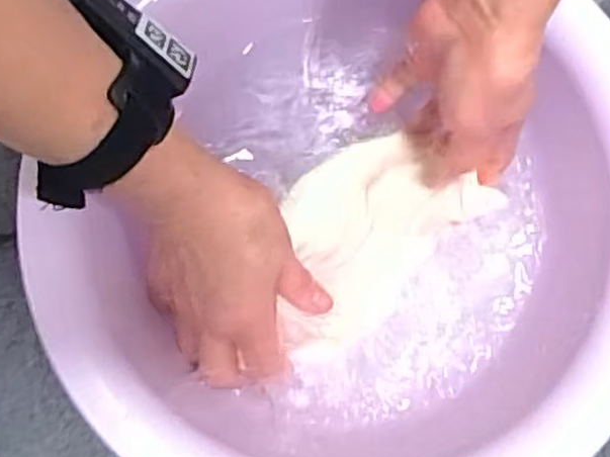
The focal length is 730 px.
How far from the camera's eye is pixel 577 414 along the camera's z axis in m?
0.380

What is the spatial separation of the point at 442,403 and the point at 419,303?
0.062m

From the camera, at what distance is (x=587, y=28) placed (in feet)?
1.360

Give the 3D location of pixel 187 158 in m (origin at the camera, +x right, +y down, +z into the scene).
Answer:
(-0.057, -0.034, 0.347)

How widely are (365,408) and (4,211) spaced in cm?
28.0

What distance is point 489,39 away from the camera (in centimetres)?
34.0

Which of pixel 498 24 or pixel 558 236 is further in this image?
pixel 558 236

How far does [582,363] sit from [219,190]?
0.211 metres

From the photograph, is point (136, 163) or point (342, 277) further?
point (342, 277)

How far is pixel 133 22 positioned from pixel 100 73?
0.062 m

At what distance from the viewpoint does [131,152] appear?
32.1cm

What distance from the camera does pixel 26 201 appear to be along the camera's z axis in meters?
0.378

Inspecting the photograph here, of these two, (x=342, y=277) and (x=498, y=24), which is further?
(x=342, y=277)

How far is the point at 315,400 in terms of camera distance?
0.457 meters

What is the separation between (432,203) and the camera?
46.8 cm

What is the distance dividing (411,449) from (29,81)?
310 millimetres

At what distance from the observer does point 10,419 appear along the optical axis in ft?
1.606

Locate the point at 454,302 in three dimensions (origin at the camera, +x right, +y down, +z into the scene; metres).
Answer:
(0.096, 0.046, 0.474)

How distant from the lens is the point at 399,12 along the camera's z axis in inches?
18.56

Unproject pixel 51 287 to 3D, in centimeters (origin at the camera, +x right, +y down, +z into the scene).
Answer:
(-13.1, 3.0, 37.7)

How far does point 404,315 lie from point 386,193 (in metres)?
0.079
